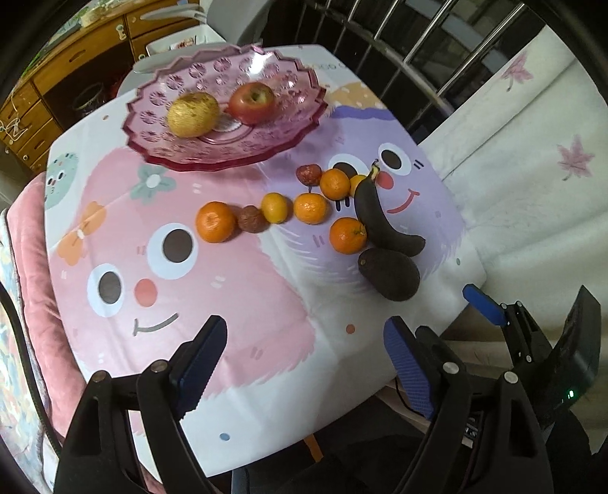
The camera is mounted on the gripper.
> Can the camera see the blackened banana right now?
Yes
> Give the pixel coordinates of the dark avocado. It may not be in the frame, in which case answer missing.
391,274
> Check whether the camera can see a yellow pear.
Yes
